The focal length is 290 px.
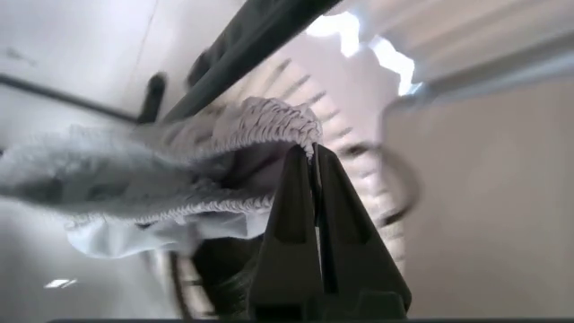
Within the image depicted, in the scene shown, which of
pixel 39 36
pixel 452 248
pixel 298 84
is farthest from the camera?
pixel 452 248

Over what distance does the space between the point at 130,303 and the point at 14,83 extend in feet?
1.702

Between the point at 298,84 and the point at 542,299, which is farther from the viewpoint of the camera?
the point at 542,299

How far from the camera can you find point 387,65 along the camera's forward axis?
4.225ft

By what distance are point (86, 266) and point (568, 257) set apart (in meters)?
1.151

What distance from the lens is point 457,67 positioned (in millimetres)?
1208

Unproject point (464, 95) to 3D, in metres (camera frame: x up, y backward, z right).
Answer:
(0.232, -1.023, 0.641)

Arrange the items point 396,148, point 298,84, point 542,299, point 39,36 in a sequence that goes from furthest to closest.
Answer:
point 396,148
point 542,299
point 39,36
point 298,84

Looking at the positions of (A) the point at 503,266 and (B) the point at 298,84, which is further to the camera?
(A) the point at 503,266

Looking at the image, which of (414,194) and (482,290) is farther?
(414,194)

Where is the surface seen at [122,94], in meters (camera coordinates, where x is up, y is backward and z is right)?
(0.155, -0.677, -0.381)

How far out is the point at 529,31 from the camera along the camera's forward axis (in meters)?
0.968

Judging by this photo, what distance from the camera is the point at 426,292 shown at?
954 mm

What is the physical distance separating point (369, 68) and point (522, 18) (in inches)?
20.45

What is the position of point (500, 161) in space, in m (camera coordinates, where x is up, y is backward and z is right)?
(-0.004, -0.888, 0.670)

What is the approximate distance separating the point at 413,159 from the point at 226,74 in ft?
3.324

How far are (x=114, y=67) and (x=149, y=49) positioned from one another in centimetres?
9.8

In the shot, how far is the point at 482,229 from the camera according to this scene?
0.881 metres

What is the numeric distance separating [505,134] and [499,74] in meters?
0.317

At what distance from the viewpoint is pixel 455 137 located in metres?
1.010

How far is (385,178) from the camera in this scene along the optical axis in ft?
3.876

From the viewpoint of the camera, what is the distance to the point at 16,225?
0.558m

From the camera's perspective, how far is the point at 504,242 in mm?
830
